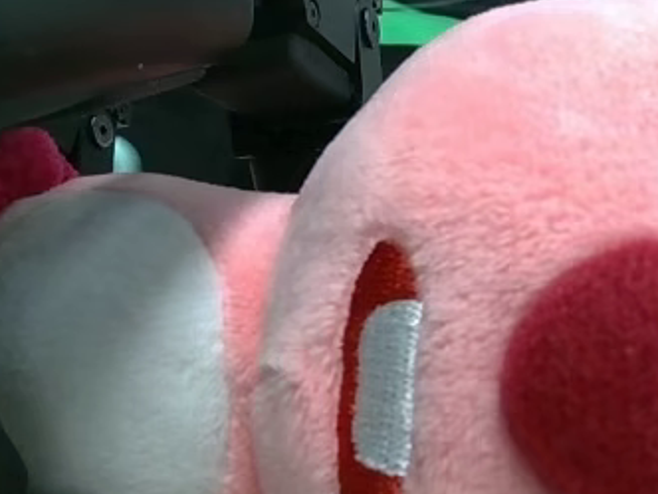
How far off is the spot at pixel 328,481 from whoever took this picture? 3.0 inches.
Let me know the depth of the doll at pixel 571,373. 2.5 inches.
Let me know the depth of the spot at pixel 522,469. 2.6 inches.
does the camera sit more than 6.8 inches from the spot at pixel 306,342
(Y/N) N.
What is the depth value of the spot at pixel 599,381? 2.5 inches.
What's the depth of the spot at pixel 367,262 in this frame? 3.1 inches.
Camera distance of the spot at pixel 185,254? 3.7 inches.
what is distance of the spot at pixel 310,316 to the camera 3.2 inches.
